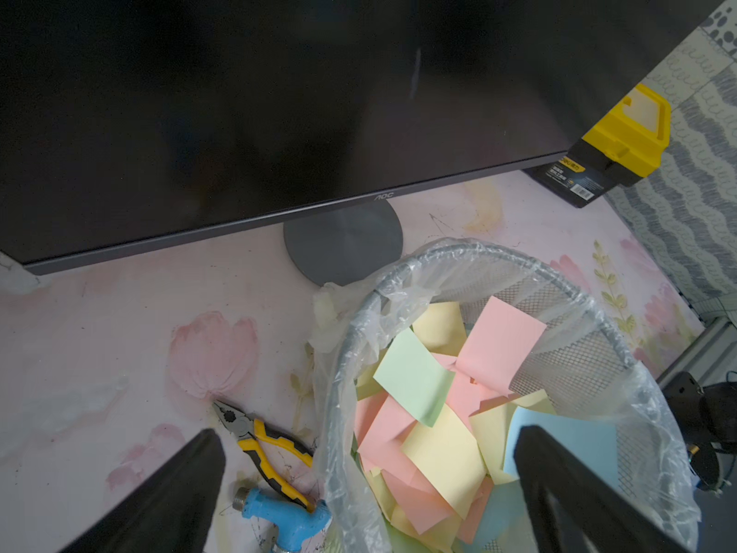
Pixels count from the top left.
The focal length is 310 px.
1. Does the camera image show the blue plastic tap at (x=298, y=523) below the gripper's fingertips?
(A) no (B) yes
(B)
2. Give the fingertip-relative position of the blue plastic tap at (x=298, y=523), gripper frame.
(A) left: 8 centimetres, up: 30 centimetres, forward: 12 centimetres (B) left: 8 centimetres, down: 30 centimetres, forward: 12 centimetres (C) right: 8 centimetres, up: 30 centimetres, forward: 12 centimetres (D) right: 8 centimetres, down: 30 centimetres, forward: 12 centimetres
(B)
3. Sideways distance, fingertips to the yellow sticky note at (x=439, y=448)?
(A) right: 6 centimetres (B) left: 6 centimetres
(A)
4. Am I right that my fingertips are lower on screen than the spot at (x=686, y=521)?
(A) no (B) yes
(A)
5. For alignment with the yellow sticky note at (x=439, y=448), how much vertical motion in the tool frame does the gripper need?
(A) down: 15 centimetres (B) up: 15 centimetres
(A)
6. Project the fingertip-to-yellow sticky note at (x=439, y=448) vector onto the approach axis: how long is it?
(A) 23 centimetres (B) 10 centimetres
(B)
